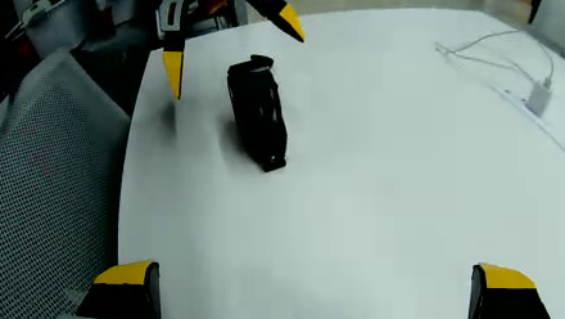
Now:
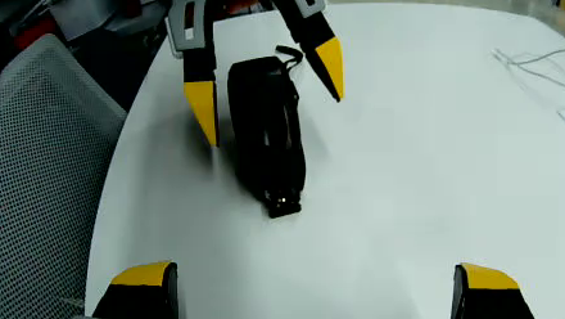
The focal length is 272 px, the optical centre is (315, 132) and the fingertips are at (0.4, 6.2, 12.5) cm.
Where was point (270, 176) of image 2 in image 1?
[263, 141]
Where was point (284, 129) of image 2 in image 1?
[271, 104]
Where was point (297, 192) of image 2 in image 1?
[282, 154]
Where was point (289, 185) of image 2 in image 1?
[277, 146]
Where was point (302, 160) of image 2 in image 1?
[284, 130]
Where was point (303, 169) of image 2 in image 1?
[285, 137]
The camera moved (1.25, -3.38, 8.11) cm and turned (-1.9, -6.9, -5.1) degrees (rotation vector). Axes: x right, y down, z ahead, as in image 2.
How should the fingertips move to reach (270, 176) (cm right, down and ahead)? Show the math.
Match in image 1: (263, 141)
Lens distortion: small
Corrected for the turn = (263, 141) rotated by (1.9, 6.9, 5.1) degrees = (296, 129)
Shift in y = 129 - 176 = -47 px
Pixels from centre = 129 - 132 = -3 px
Depth = (focal length × move down - pixels from centre × move ahead) / shift = (272 × (-3.38) - (-3) × 8.11) / (-47) = (-919.36 - (-24.33)) / (-47) = -895.03 / (-47) = 19.0 cm
Right of the camera = (x - centre x) × depth / focal length = (270 - 315) × 19.0 / 272 = -3.1 cm
Down from the camera = (y - centre y) × depth / focal length = (176 - 132) × 19.0 / 272 = 3.1 cm
Offset = (right, down, depth) - fingertips = (-3.1, 3.1, 19.0) - (0.4, 6.2, 12.5) = (-3.5, -3.1, 6.5) cm
Between the fingers? no
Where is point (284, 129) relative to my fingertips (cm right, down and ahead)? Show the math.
Match in image 1: (271, 104)
Lens distortion: small
Corrected for the turn = (271, 104) rotated by (1.9, 6.9, 5.1) degrees = (307, 93)
Shift in y = 93 - 129 = -36 px
Pixels from centre = 93 - 132 = -39 px
Depth = (focal length × move down - pixels from centre × move ahead) / shift = (272 × (-3.38) - (-39) × 8.11) / (-36) = (-919.36 - (-316.29)) / (-36) = -603.07 / (-36) = 16.8 cm
Right of the camera = (x - centre x) × depth / focal length = (284 - 315) × 16.8 / 272 = -1.9 cm
Down from the camera = (y - centre y) × depth / focal length = (129 - 132) × 16.8 / 272 = -0.2 cm
Offset = (right, down, depth) - fingertips = (-1.9, -0.2, 16.8) - (0.4, 6.2, 12.5) = (-2.3, -6.4, 4.3) cm
Between the fingers? no
